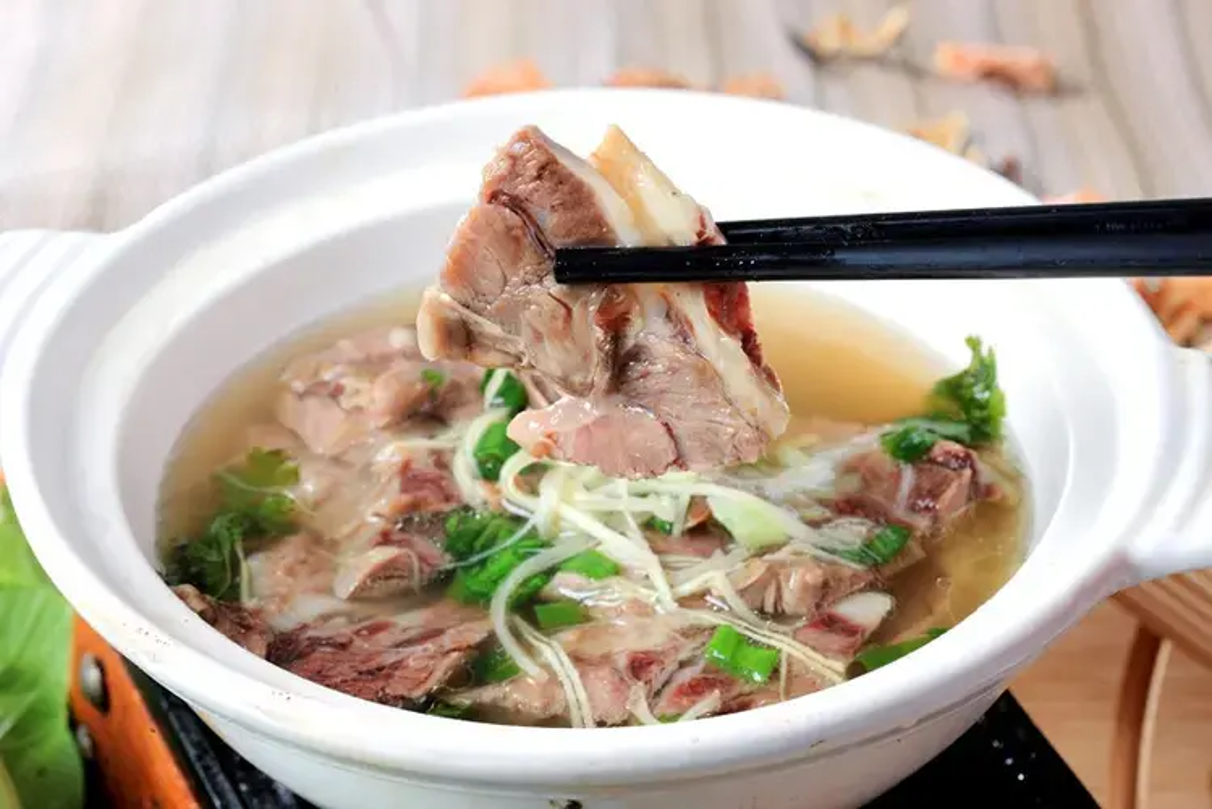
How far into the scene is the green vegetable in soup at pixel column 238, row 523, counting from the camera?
About 38.1 cm from the camera.
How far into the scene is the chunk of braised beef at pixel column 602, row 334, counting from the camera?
About 32.6 cm from the camera.
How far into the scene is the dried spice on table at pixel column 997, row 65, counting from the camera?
About 62.0 cm from the camera.
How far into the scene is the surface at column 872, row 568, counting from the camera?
About 36.5 cm from the camera.
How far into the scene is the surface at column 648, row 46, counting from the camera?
About 65.3 cm from the camera.
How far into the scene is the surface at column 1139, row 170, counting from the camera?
About 57.9 cm from the camera.
